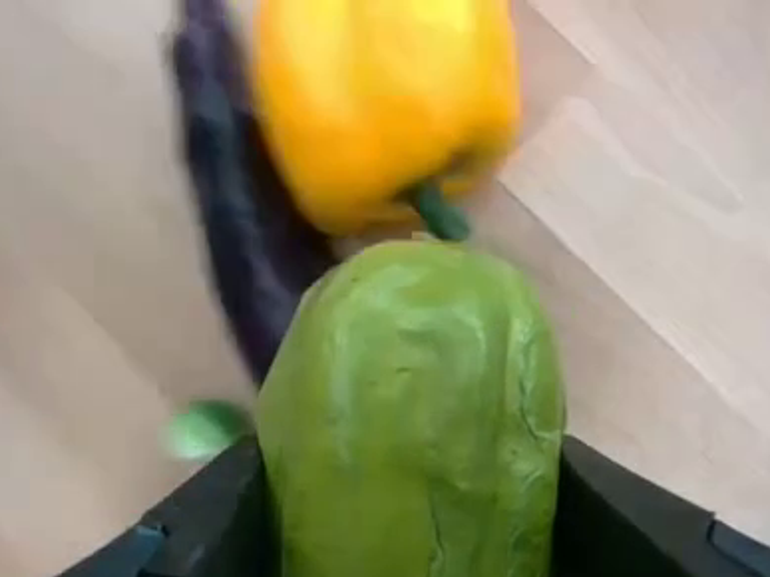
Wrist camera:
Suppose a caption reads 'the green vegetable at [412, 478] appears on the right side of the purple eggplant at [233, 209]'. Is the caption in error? No
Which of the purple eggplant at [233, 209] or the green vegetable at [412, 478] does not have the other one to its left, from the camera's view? The purple eggplant
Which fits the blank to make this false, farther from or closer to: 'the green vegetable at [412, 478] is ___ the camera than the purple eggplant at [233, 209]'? Farther from
